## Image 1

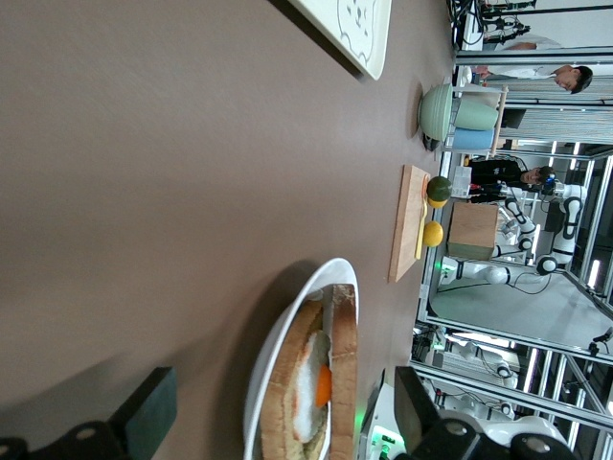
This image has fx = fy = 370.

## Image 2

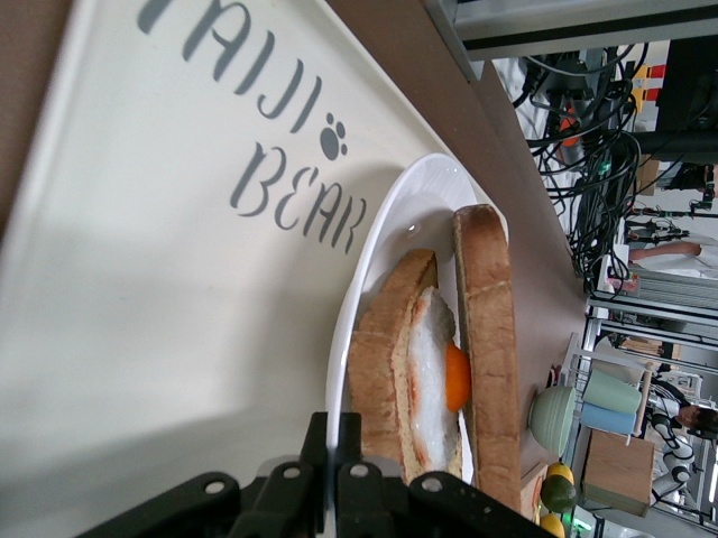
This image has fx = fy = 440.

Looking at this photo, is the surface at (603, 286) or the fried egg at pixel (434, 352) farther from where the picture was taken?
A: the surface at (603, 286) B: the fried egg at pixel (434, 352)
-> A
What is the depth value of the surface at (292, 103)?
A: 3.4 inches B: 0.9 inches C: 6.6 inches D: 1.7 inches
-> C
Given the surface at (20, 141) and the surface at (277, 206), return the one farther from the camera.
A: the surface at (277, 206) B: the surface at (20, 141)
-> A
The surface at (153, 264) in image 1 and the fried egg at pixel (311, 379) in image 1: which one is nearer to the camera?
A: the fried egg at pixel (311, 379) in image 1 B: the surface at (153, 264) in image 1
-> B
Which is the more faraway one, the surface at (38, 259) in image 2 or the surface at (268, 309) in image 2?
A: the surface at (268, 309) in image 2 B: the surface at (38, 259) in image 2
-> A
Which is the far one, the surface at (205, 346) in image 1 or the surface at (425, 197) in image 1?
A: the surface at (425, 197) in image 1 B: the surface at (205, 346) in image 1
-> A
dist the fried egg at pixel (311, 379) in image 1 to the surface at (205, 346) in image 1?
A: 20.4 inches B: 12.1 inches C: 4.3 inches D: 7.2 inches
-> C
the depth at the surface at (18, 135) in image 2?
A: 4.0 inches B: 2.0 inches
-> A
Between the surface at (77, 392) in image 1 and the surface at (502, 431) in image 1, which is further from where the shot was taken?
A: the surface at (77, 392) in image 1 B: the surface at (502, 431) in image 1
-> B
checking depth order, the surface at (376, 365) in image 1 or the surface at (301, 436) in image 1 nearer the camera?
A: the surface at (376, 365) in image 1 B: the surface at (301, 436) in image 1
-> B
